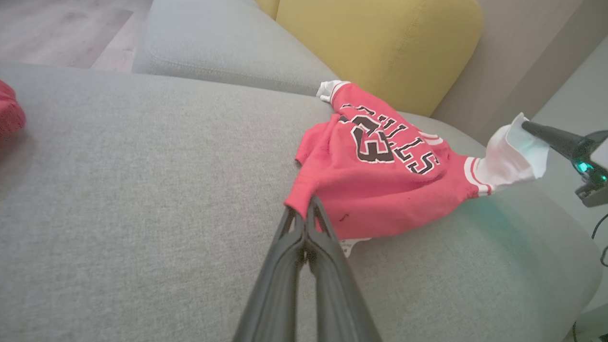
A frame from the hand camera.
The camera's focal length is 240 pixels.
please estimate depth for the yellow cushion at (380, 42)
0.68 meters.
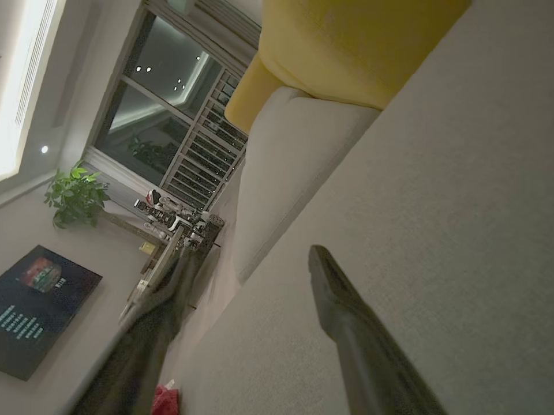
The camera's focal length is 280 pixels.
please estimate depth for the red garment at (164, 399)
0.44 meters.
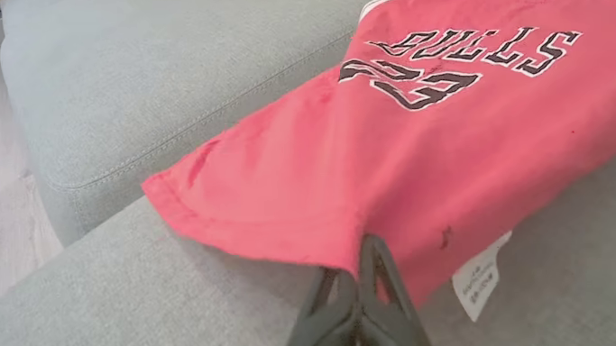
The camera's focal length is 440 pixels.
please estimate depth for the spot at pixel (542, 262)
0.18 meters.
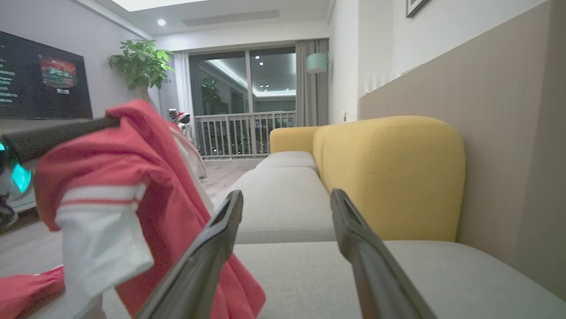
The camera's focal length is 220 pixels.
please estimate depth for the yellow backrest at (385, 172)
0.63 meters.
